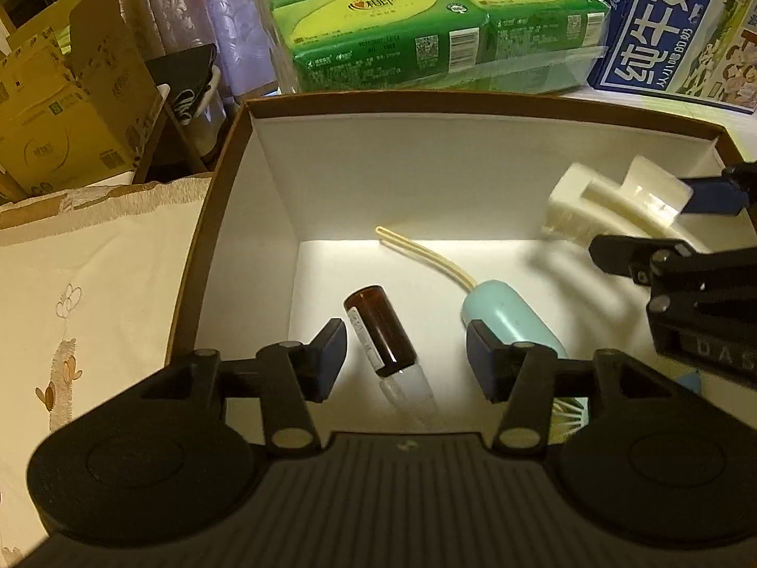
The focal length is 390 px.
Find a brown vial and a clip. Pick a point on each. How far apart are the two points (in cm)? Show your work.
Brown vial: pixel (383, 334), depth ≈ 19.0 cm
Clip: pixel (599, 209), depth ≈ 16.0 cm
Difference in the image plane ≈ 11.6 cm
Depth difference = 19.0 - 16.0 = 3.0 cm
Straight-line distance = √(difference in the image plane² + depth difference²) = √(11.6² + 3.0²) = 12.0 cm
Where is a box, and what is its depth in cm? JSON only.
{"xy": [245, 194], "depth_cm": 15.0}
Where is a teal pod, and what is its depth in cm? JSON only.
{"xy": [508, 316], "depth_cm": 19.4}
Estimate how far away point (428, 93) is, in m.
0.151
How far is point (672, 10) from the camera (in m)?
0.245
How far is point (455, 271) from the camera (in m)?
0.225
